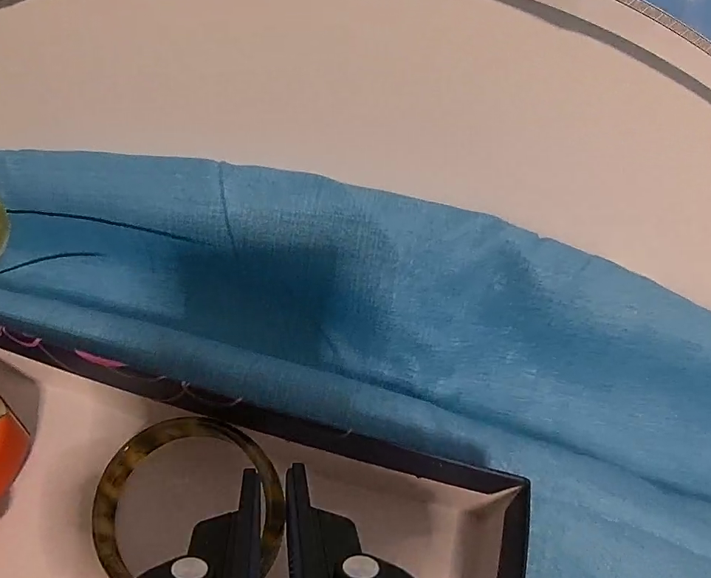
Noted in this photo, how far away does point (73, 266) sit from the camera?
21.1 cm

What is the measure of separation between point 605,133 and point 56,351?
219 millimetres

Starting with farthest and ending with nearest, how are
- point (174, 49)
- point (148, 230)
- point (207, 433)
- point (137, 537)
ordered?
point (148, 230), point (174, 49), point (207, 433), point (137, 537)

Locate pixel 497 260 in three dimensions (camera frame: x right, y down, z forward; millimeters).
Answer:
(59, -13, 182)

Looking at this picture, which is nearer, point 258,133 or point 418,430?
point 418,430

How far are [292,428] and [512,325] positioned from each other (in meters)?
0.110

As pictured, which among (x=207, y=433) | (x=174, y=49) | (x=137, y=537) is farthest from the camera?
(x=174, y=49)

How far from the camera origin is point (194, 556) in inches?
2.74

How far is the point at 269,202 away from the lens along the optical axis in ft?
0.609

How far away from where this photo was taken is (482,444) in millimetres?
148

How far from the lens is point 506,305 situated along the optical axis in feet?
0.612

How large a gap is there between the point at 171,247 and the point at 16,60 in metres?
0.138

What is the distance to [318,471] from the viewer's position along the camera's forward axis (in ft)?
0.448

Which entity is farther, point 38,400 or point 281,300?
point 281,300

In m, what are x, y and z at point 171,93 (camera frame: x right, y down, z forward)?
(-0.075, -0.090, 0.176)

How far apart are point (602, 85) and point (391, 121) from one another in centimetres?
8.6

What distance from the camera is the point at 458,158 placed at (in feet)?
0.579

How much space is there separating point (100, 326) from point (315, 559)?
13.0cm

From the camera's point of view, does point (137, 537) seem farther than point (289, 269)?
No

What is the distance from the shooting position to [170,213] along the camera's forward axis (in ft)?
0.621

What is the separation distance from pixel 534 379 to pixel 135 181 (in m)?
0.205

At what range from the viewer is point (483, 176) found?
0.179 m

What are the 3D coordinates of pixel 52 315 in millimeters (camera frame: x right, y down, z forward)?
(-124, 7, 158)
